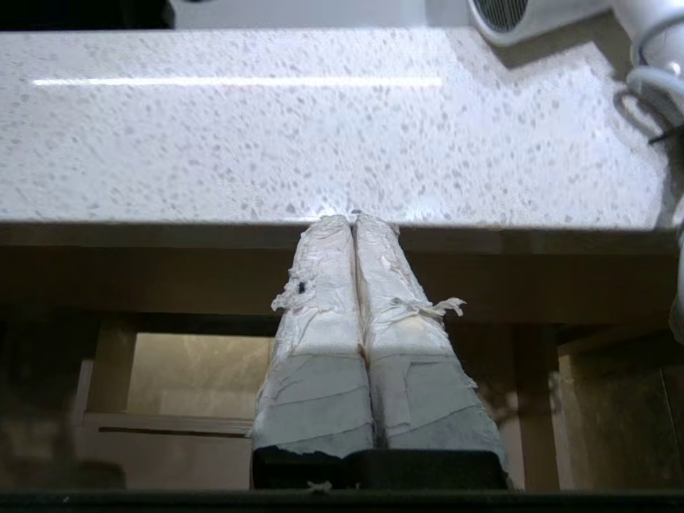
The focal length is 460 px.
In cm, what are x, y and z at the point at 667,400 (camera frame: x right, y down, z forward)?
(35.1, 15.6, 51.0)

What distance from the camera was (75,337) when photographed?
66.4 cm

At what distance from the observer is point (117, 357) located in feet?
2.025

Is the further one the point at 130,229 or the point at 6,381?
the point at 6,381

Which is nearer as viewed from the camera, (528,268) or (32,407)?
(528,268)

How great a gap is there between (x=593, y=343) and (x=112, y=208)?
23.74 inches

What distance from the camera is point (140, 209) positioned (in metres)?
0.197

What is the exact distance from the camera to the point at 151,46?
229 millimetres

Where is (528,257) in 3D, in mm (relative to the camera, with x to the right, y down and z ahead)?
(92, 1, 233)

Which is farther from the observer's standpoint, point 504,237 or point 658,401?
point 658,401

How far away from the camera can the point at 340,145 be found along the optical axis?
208 millimetres

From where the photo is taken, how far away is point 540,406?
1.910ft

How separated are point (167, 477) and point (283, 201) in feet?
1.883

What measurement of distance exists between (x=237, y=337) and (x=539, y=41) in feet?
1.931

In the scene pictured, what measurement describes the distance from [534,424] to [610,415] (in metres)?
0.105

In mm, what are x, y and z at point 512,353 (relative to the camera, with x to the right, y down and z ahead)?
(245, 140, 671)

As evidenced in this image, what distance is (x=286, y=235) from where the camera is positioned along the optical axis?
0.206m

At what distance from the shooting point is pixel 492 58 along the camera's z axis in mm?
226

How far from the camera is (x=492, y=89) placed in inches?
8.68

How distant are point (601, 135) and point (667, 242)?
0.056 m

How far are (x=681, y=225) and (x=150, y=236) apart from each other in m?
0.235
